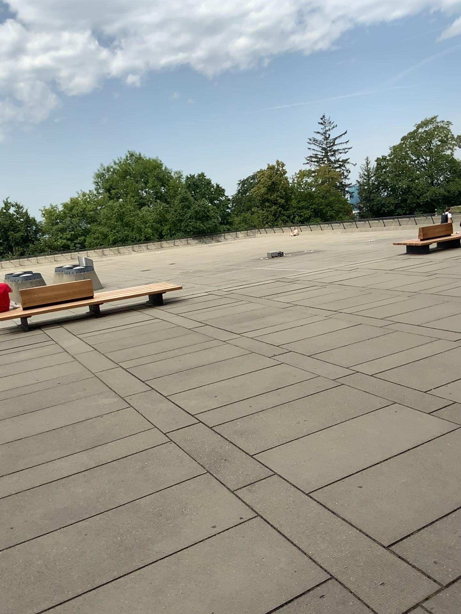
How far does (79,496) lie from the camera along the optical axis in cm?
390

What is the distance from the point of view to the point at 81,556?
10.5 feet

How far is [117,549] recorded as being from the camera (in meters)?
3.23

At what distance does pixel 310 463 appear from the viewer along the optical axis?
404cm

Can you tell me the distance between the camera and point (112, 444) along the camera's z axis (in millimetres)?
4785

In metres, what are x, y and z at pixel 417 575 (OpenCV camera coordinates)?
(1.00, 1.45, 2.73)

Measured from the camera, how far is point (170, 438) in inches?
189

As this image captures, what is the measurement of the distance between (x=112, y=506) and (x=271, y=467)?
1234 millimetres

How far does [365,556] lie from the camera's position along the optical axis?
2912 millimetres

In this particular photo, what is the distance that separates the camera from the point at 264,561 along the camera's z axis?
296cm

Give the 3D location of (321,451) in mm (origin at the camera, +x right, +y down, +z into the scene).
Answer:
(746, 1205, 4227)

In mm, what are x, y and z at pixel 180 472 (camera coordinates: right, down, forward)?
(-415, 1353, 4133)

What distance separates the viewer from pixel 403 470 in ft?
12.3

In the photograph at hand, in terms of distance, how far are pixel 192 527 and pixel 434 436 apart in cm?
217
